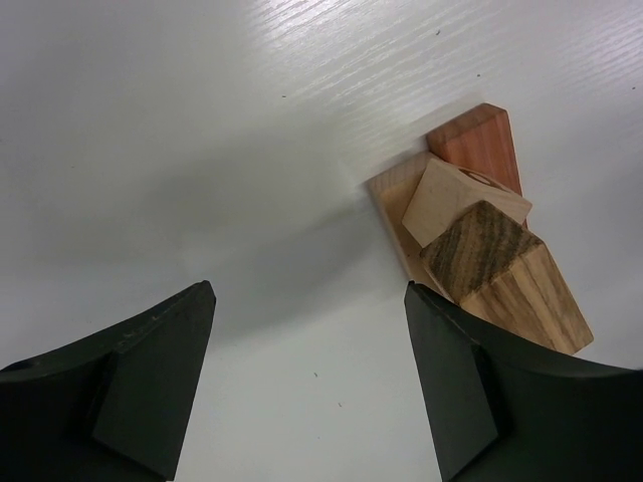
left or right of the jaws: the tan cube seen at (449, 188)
right
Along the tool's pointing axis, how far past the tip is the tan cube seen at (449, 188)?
around 21mm
